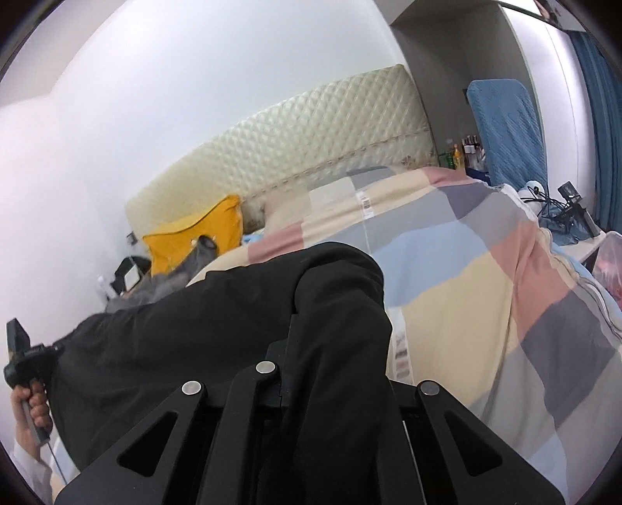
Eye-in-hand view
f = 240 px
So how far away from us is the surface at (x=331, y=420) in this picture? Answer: I'd say 59 millimeters.
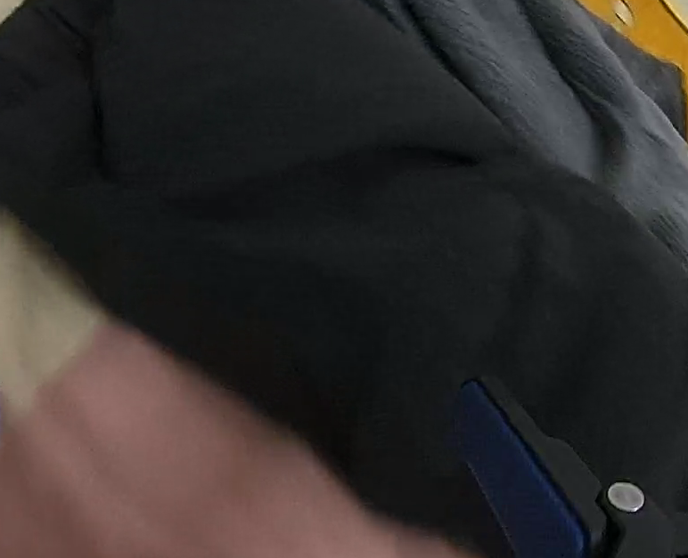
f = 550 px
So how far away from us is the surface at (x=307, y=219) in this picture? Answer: I'd say 135 millimeters.
